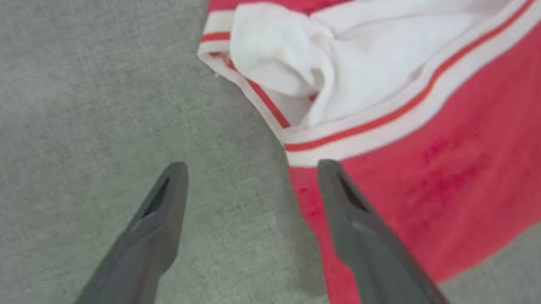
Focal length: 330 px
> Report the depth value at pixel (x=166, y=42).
157 mm.
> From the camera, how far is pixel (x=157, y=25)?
157 mm or so.
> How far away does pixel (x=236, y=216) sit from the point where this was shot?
It's about 158 mm away.
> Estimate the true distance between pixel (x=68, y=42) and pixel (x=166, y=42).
Close to 50 mm.
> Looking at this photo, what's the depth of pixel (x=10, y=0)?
Close to 154 mm.
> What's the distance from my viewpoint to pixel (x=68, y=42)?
That's 155 mm.
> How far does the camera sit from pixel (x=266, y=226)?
160 mm or so.
